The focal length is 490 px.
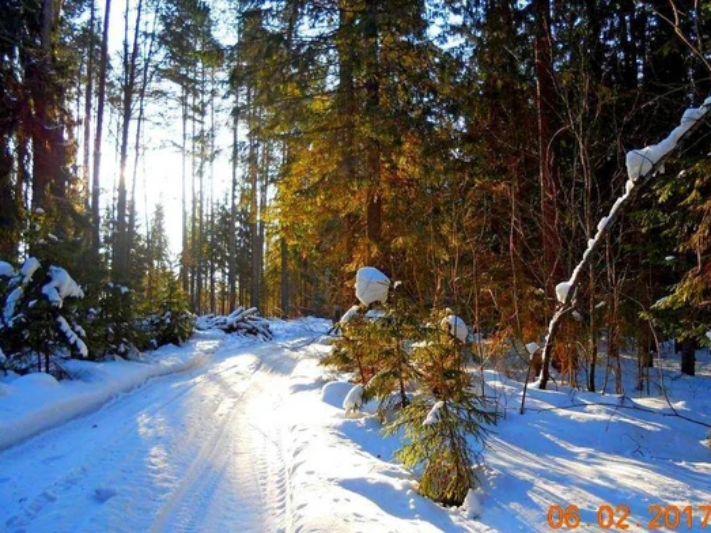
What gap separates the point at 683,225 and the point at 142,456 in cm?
798

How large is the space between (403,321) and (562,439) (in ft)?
6.71

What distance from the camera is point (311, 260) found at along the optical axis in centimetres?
1417

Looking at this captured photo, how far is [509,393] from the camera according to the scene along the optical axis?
6.68 m

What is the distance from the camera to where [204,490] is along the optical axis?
172 inches

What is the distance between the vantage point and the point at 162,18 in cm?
1911

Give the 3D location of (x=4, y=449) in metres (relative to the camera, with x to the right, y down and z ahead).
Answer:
(-3.73, 1.94, 5.22)

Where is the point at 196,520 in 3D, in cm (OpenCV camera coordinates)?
(-123, 196, 381)

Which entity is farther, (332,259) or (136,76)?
(136,76)

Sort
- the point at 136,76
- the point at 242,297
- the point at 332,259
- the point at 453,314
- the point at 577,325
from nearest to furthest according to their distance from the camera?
the point at 453,314
the point at 577,325
the point at 332,259
the point at 136,76
the point at 242,297

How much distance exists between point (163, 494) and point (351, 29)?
8.29 m

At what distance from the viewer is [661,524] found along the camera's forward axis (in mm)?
3202

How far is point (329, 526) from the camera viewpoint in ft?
11.1

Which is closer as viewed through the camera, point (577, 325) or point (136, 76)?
point (577, 325)

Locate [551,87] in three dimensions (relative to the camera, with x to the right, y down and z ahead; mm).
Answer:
(3736, -3412, 9422)

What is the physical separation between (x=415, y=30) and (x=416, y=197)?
347cm

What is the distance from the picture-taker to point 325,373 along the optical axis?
9.65 meters

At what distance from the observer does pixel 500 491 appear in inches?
153

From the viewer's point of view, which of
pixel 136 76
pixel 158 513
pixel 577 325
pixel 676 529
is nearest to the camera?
pixel 676 529

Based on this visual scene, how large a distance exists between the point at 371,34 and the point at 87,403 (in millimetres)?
7894

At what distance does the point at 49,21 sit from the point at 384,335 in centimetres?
1281

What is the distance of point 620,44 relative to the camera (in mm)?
10939

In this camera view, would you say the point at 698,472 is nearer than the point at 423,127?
Yes
